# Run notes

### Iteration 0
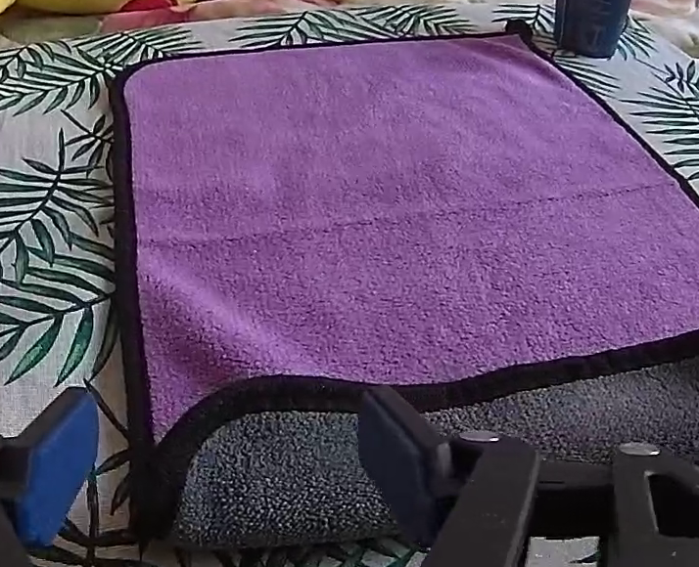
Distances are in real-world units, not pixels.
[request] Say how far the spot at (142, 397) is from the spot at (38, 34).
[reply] About 0.364 m
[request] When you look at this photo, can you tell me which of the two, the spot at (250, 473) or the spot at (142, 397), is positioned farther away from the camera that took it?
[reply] The spot at (142, 397)
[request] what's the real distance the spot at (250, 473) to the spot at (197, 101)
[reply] About 0.247 m

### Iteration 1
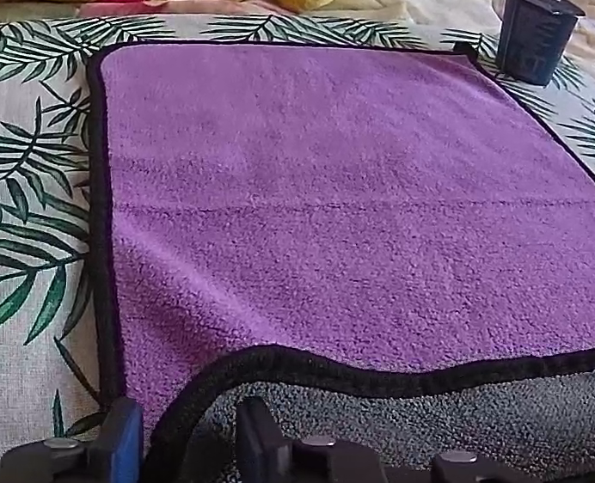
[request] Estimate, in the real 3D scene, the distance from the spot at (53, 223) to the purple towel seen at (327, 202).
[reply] About 0.116 m
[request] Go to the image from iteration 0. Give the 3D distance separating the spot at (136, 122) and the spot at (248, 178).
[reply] About 0.078 m
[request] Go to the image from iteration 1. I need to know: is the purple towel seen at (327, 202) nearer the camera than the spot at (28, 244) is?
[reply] Nope
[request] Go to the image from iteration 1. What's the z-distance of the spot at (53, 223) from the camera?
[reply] About 0.239 m
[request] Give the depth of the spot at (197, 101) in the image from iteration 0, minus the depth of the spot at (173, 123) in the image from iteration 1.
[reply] 0.063 m
